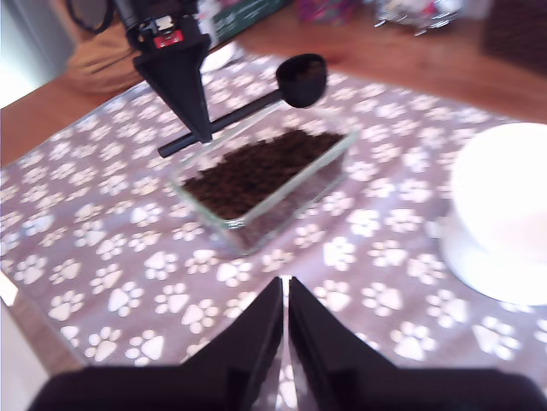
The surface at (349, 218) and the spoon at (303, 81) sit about 15 cm from each other.
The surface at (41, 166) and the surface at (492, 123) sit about 61 cm from each other.
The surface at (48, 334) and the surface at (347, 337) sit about 37 cm from each other.
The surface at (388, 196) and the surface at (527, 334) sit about 17 cm from each other.
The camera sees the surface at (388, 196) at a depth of 41 cm.
